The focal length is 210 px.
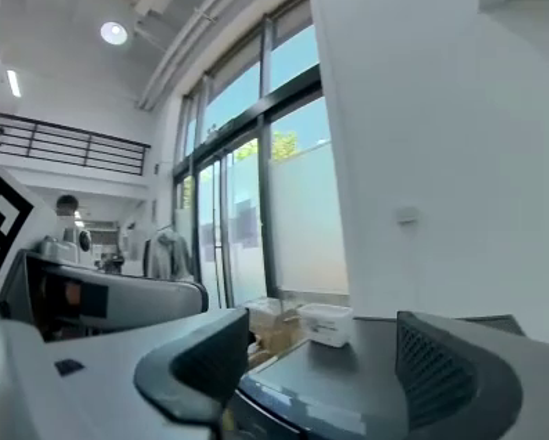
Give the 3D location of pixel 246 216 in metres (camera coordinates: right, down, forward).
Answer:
(-0.302, -0.037, 2.295)

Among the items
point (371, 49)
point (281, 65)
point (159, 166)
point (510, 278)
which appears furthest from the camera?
point (159, 166)

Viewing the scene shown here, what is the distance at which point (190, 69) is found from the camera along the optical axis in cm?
342.0

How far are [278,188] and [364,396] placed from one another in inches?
69.06

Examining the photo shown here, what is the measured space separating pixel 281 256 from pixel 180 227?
2.511m

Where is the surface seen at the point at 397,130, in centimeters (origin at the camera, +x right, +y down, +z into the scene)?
(63.8, -48.2, 92.1)

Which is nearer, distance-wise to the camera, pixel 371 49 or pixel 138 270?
pixel 371 49

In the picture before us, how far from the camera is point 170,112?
407.2 cm

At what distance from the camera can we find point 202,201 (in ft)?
10.164

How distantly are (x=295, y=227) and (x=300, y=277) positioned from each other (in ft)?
1.358

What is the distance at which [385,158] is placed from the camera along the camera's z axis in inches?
38.25

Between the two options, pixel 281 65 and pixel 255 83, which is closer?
pixel 281 65

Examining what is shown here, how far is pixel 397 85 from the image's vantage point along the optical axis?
0.907m

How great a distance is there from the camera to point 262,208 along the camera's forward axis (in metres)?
2.038

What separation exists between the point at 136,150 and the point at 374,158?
5.300 m

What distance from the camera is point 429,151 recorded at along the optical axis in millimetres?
805

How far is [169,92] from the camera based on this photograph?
4095mm

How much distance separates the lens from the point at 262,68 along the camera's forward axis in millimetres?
2257

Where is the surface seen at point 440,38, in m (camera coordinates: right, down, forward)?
(0.888, -1.064, 0.698)

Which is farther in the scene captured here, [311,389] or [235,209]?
[235,209]

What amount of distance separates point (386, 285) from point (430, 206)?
464 mm

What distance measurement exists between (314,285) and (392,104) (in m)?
1.357

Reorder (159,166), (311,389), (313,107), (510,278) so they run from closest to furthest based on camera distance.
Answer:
(311,389), (510,278), (313,107), (159,166)
